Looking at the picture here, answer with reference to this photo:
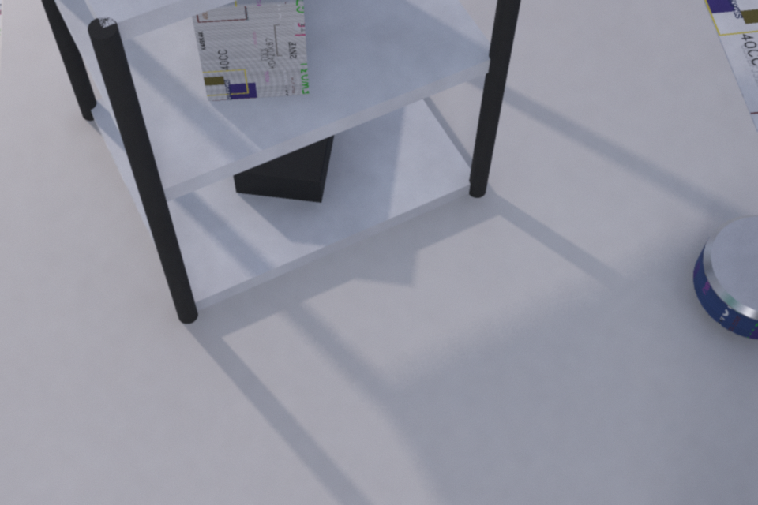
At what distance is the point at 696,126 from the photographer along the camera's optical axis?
32.68 inches

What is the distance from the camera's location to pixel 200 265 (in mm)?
745

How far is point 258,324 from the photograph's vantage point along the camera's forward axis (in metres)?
0.736

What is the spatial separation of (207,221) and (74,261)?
0.321 ft

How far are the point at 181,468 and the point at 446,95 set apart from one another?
1.164 ft

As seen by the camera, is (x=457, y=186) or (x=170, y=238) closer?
(x=170, y=238)

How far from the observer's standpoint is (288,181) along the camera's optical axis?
753 millimetres

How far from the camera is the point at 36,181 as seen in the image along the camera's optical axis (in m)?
0.793

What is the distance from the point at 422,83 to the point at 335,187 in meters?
0.149

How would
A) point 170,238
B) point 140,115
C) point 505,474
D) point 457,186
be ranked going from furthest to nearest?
point 457,186
point 505,474
point 170,238
point 140,115

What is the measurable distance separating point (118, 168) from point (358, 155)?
0.176 metres

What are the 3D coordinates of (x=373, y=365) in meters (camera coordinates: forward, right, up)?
(0.722, -0.004, -0.076)

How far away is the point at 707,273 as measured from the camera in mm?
726

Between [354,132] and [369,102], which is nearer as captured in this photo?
[369,102]

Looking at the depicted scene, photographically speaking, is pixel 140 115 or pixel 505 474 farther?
pixel 505 474

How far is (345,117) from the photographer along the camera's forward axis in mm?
641

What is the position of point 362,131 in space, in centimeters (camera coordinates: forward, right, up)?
(80.6, -1.3, 9.1)

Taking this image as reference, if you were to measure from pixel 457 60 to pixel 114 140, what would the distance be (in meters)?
0.282

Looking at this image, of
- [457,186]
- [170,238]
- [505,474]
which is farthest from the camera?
[457,186]

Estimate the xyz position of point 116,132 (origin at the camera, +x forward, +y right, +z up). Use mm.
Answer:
(802, -197, 90)

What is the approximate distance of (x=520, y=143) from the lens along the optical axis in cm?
81.9

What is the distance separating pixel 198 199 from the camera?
773 mm

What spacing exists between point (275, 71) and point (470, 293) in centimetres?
22.2
